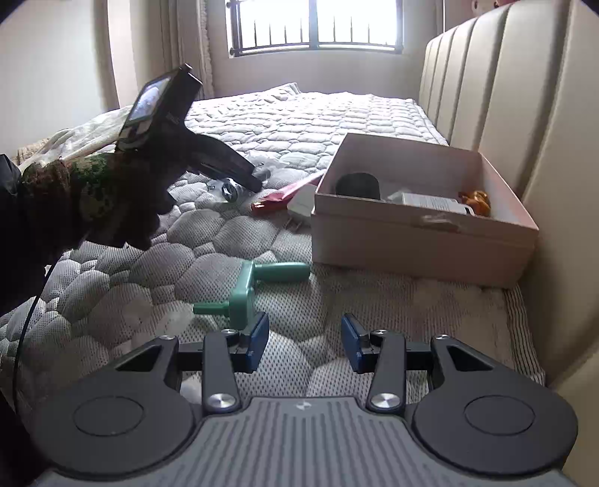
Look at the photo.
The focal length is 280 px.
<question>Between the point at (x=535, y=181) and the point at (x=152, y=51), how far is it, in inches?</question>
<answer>approximately 106.5 in</answer>
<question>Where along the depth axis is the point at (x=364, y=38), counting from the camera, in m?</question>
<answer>approximately 1.626 m</answer>
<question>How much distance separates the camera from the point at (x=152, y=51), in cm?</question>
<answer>approximately 167.0 cm</answer>
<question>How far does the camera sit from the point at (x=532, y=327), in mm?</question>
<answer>approximately 175 mm</answer>
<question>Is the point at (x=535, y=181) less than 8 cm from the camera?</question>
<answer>nope</answer>
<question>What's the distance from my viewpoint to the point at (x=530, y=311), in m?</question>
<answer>approximately 0.186 m</answer>
